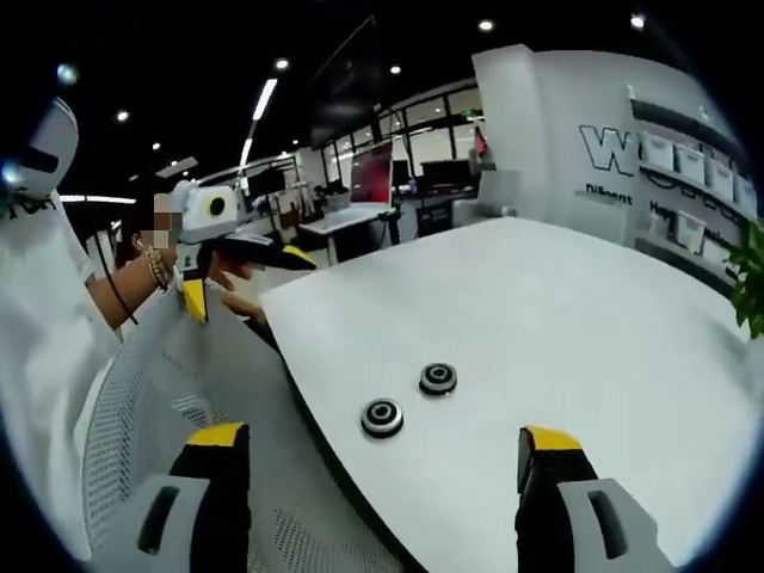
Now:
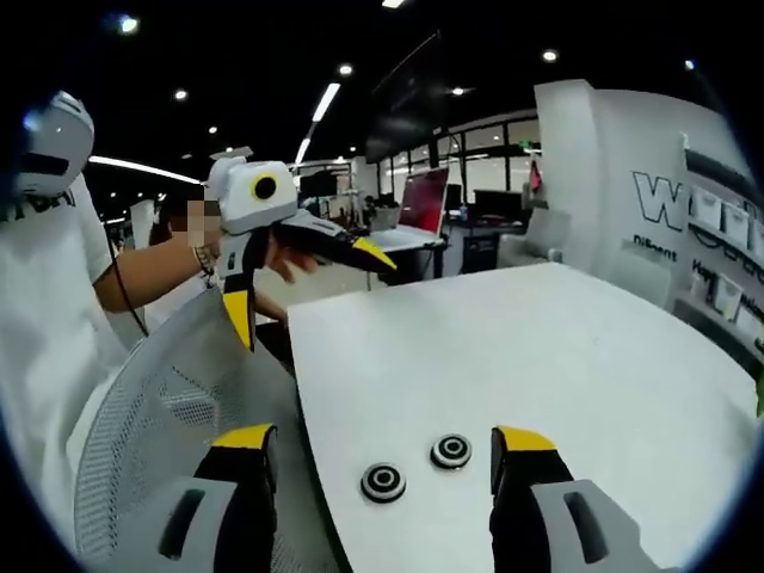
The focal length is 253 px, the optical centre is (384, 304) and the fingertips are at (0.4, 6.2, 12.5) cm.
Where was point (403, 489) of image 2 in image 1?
[401, 419]
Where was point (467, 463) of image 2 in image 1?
[455, 388]
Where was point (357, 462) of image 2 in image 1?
[353, 405]
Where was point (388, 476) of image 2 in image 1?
[385, 410]
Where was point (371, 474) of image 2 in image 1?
[369, 410]
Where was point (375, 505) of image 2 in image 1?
[378, 441]
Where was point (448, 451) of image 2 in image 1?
[435, 377]
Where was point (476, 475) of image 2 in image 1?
[467, 397]
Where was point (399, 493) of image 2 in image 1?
[398, 423]
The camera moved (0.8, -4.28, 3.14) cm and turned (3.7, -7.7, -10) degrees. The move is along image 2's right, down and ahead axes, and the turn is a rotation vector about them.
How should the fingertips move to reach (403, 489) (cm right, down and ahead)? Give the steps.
Same point in image 1: (401, 419)
Lens distortion: too large to triangulate
Depth ≈ 19.5 cm
Right of the camera ≈ 1.8 cm
Down from the camera ≈ 17.8 cm
Offset = (right, down, depth) - fingertips = (1.8, 17.8, 19.5) - (0.4, 6.2, 12.5) = (1.4, 11.6, 7.0) cm
If I closed now, would that point be between the fingertips? no
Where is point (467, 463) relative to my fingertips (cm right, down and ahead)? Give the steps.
Same point in image 1: (455, 388)
Lens distortion: too large to triangulate
Depth ≈ 22.6 cm
Right of the camera ≈ 9.0 cm
Down from the camera ≈ 17.4 cm
Offset = (right, down, depth) - fingertips = (9.0, 17.4, 22.6) - (0.4, 6.2, 12.5) = (8.6, 11.2, 10.1) cm
If I closed now, would that point be between the fingertips? no
